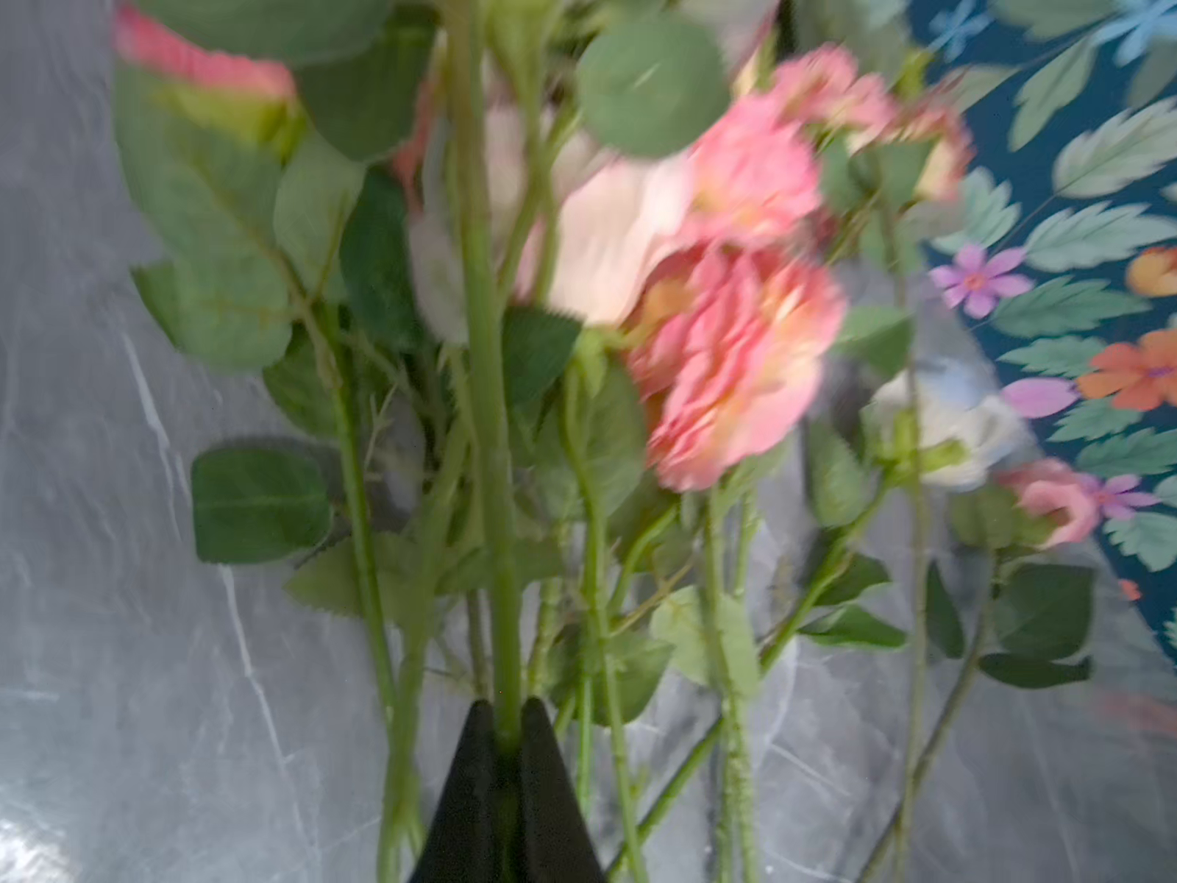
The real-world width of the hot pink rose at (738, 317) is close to 5.5 cm.
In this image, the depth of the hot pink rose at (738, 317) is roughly 13.6 cm.
